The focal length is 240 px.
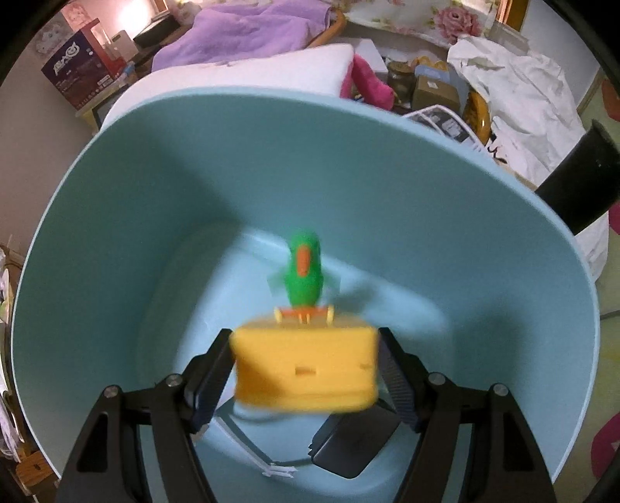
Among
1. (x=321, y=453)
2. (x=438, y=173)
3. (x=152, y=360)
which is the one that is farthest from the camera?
(x=152, y=360)

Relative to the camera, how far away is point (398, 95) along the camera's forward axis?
1.984 feet

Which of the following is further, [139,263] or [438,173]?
[139,263]

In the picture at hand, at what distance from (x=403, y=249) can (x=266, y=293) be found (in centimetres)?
12.3

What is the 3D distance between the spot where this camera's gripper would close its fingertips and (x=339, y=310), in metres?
0.08

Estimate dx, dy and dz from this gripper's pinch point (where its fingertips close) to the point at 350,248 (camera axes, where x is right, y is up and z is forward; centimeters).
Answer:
(3.2, 5.1, 4.6)

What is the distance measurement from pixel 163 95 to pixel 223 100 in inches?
2.00

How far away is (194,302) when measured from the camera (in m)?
0.21

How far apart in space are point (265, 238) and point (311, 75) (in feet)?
0.56

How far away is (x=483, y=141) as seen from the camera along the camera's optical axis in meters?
0.36

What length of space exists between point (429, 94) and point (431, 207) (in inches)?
27.40

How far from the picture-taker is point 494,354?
0.12 m

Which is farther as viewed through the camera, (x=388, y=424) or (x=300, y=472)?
(x=300, y=472)

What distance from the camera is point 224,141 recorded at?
120 millimetres

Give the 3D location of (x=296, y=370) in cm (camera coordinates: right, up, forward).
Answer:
(-0.4, -4.4, 9.6)

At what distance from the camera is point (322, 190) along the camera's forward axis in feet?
0.43

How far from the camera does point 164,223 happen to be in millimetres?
187

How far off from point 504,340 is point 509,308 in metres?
0.02

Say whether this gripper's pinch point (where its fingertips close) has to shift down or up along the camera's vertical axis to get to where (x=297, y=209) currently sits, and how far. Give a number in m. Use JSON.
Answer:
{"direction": "up", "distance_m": 0.077}

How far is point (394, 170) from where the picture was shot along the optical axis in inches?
3.71

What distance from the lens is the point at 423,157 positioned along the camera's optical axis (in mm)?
80

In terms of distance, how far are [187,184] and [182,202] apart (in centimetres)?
2.1

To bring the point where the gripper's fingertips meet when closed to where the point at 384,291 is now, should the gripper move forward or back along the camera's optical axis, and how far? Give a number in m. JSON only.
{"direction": "forward", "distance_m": 0.072}

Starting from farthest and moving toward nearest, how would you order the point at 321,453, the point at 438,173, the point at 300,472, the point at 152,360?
the point at 152,360, the point at 300,472, the point at 321,453, the point at 438,173

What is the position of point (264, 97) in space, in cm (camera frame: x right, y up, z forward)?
(-1.8, 7.5, 8.4)

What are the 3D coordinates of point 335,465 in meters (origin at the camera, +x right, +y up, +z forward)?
(0.022, -0.145, 0.130)

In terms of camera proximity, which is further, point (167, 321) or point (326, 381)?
point (167, 321)
